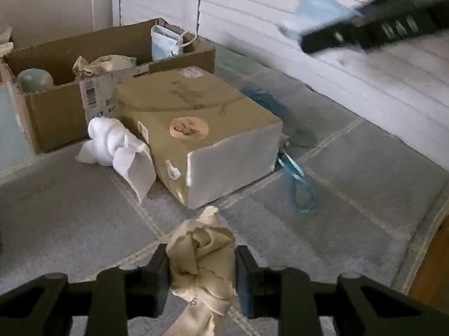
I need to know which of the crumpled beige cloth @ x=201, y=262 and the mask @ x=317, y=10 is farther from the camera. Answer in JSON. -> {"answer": "mask"}
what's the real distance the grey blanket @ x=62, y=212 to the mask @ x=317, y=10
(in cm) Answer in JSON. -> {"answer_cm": 25.8}
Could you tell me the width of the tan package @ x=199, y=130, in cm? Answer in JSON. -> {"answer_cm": 9.8}
